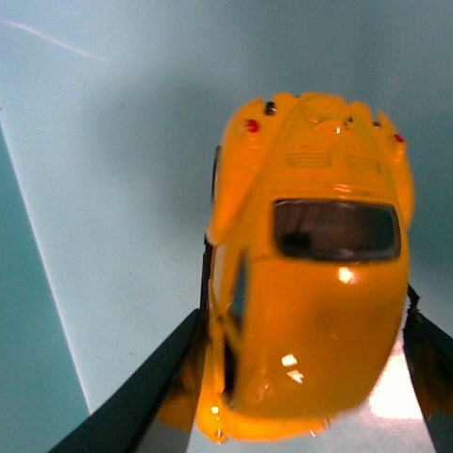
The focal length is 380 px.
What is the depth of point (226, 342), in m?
0.082
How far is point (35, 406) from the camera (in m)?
0.154
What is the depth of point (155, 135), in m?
0.149
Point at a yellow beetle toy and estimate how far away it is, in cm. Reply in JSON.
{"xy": [316, 256], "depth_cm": 7.1}
